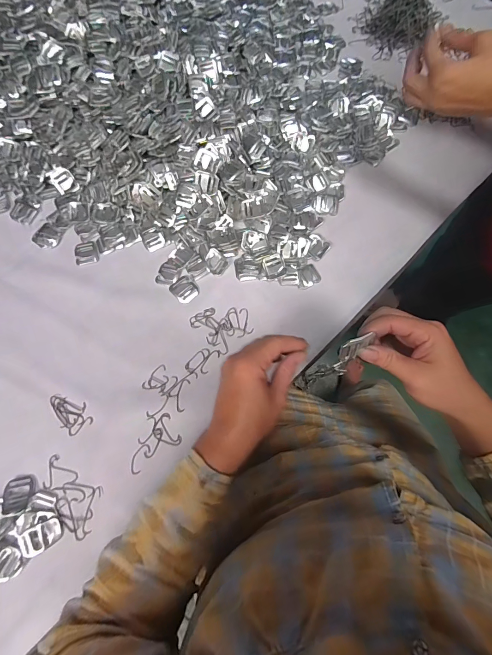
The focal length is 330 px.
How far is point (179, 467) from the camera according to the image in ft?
1.055

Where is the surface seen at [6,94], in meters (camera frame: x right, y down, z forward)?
(-0.360, -0.354, 0.504)

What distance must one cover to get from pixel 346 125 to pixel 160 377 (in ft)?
1.541

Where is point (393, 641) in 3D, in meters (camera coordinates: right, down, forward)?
(0.087, 0.183, 0.208)

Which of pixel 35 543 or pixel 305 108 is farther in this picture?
pixel 305 108

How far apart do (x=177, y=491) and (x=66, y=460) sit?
0.203 meters

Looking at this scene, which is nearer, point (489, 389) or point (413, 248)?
point (413, 248)

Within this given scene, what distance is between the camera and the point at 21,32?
0.502 metres

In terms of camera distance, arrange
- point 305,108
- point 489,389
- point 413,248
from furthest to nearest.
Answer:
point 489,389 → point 305,108 → point 413,248

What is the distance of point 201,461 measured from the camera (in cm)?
30.7

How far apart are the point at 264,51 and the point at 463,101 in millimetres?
384

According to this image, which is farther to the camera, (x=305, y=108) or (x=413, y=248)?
(x=305, y=108)

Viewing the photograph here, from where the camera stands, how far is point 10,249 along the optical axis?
1.633 feet

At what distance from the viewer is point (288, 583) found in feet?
0.759

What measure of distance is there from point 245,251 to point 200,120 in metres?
0.208

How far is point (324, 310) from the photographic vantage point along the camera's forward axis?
453 mm

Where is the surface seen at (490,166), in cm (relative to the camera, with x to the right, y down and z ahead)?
(39.4, -26.1, 48.9)

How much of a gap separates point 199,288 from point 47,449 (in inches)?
10.51

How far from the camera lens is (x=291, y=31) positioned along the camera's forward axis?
0.553 m

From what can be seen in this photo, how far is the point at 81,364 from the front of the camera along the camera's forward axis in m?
0.455

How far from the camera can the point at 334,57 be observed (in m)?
0.538

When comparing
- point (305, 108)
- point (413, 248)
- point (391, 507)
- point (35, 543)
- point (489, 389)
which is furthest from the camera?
point (489, 389)

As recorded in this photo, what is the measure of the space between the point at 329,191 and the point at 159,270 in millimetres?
278
